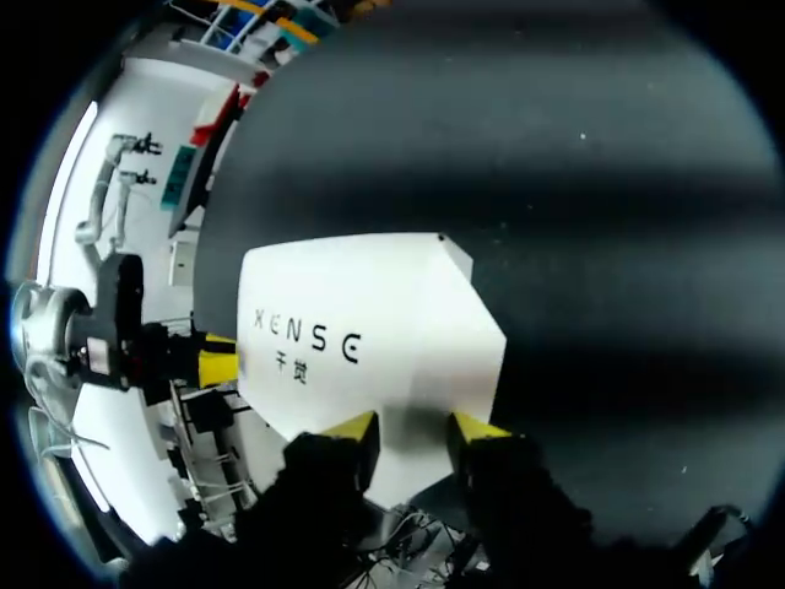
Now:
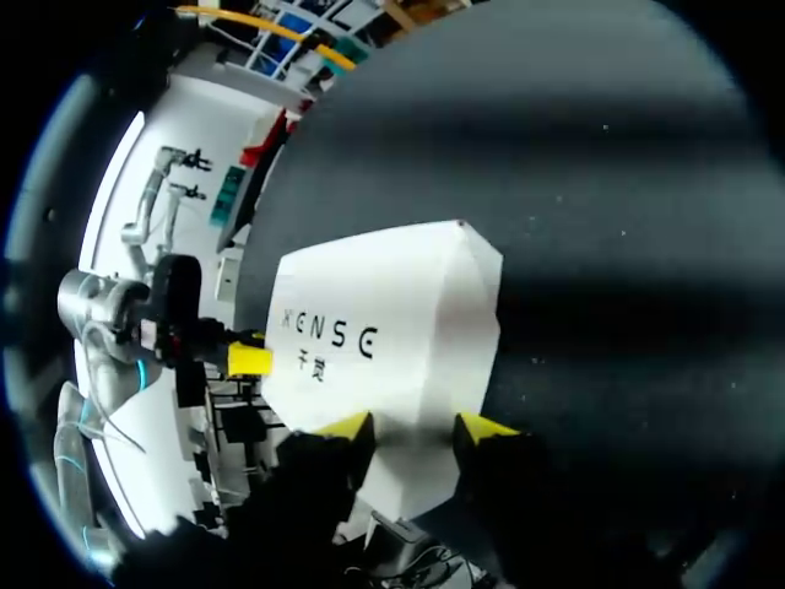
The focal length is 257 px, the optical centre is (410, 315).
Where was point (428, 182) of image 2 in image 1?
[398, 178]
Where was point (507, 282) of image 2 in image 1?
[477, 286]
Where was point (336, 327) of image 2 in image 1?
[315, 331]
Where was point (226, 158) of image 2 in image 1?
[176, 139]
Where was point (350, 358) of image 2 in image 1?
[333, 363]
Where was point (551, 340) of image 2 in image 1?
[517, 340]
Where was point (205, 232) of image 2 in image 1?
[156, 218]
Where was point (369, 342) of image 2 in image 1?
[353, 348]
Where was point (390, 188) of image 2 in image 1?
[357, 181]
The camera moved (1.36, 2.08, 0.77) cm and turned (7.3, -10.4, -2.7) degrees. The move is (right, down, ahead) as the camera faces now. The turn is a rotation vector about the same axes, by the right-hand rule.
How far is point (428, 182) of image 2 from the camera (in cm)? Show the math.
In image 1: (398, 178)
Lens distortion: too large to triangulate
Estimated depth ≈ 17.2 cm
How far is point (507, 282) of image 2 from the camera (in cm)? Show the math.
In image 1: (477, 286)
Lens distortion: small
Corrected for the turn = (477, 286) rotated by (-7.3, 10.4, 2.7) degrees = (530, 323)
Shift in y = 323 - 282 = 41 px
Pixels from centre = 323 - 315 = 8 px
Depth = (focal length * move down - pixels from centre * move ahead) / shift = (257 * 2.08 - 8 * 0.77) / 41 = (534.56 - 6.16) / 41 = 528.4 / 41 = 12.9 cm
